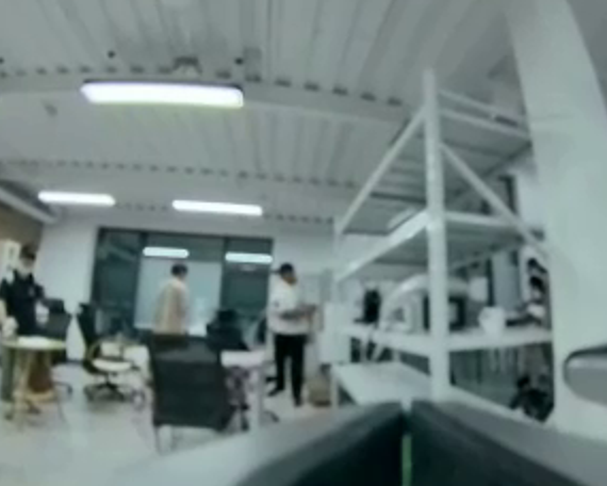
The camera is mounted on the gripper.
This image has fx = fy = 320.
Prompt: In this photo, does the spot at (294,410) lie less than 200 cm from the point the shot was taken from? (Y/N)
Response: N

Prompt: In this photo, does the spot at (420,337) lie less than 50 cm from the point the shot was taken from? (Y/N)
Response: N

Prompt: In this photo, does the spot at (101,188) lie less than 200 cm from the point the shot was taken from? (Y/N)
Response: N

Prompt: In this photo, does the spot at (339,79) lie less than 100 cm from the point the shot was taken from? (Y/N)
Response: N

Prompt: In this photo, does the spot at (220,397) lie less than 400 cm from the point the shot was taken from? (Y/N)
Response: Y

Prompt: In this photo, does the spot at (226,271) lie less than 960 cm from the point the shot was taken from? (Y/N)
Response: Y

